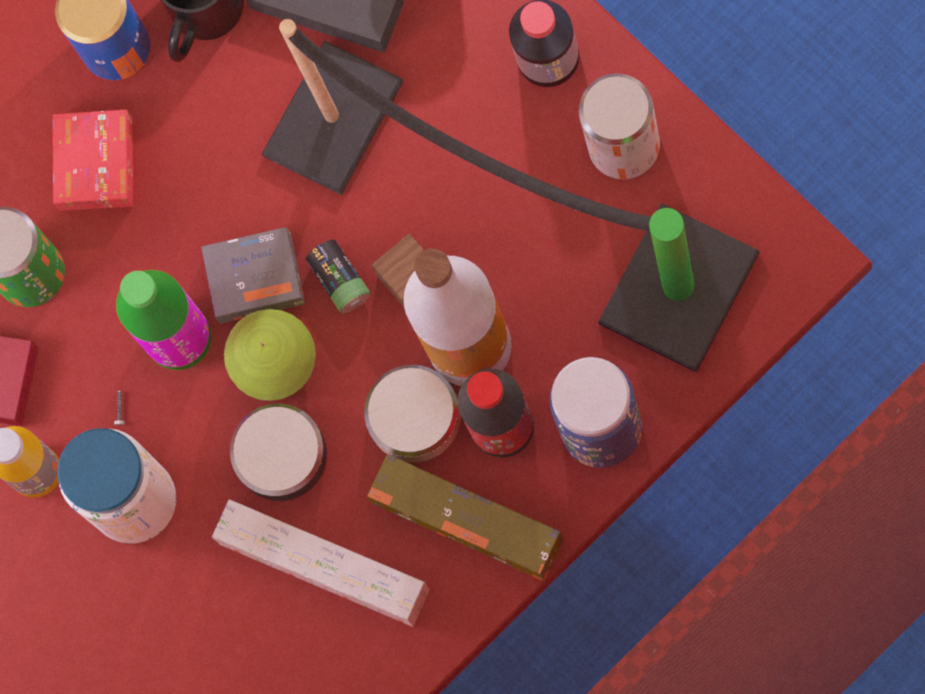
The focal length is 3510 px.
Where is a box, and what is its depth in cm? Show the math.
Pixel: (465, 517)
Edges: (376, 477), (554, 557)
Size in the image = √((554 - 376)² + (557 - 477)²) = 195 px
Real size ≈ 17.6 cm
Depth = focal length × real size / size in the image = 3510 × 17.6 / 195 = 316.8 cm
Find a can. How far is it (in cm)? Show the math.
Pixel: (620, 126)
Edges: (584, 135), (654, 117)
Size in the image = √((654 - 584)² + (135 - 117)²) = 72 px
Real size ≈ 6.4 cm
Depth = focal length × real size / size in the image = 3510 × 6.4 / 72 = 312.0 cm
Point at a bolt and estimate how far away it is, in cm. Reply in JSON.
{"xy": [119, 410], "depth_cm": 322.2}
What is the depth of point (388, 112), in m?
3.093
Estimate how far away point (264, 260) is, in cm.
321.7
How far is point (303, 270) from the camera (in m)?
3.239
